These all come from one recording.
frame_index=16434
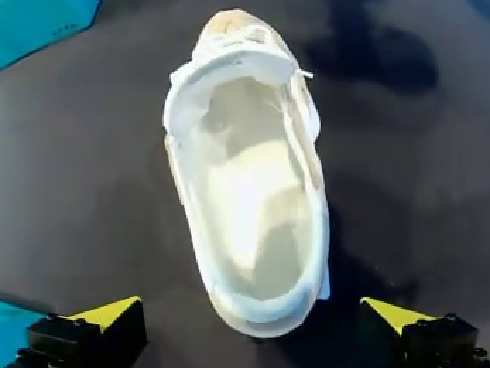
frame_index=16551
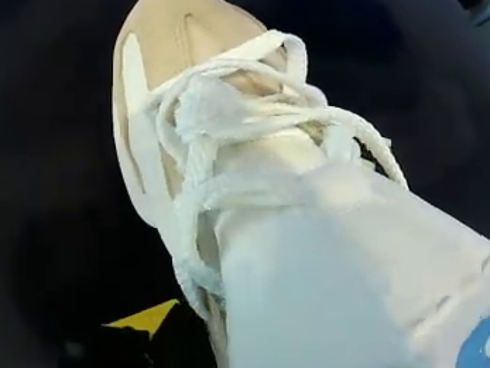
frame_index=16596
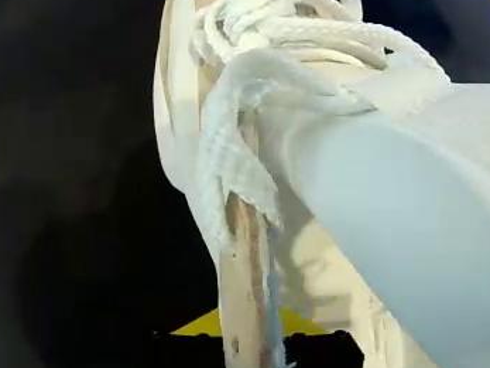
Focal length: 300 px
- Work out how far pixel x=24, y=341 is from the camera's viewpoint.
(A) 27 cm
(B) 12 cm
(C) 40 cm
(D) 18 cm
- (B)
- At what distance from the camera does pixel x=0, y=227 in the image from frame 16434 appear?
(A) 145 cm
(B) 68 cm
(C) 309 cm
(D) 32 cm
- (D)
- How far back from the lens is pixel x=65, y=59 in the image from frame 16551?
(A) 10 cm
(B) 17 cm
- (B)
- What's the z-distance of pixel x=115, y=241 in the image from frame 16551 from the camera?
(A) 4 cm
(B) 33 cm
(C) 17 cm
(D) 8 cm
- (C)
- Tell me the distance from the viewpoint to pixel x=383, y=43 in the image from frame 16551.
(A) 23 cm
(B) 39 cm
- (A)
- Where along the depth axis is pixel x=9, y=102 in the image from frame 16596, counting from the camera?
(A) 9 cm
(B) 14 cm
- (B)
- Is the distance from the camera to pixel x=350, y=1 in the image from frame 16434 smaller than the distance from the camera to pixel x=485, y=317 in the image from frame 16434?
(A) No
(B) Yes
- (A)
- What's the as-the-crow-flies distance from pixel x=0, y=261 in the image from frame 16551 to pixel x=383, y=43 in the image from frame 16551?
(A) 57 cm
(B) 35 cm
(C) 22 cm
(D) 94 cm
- (B)
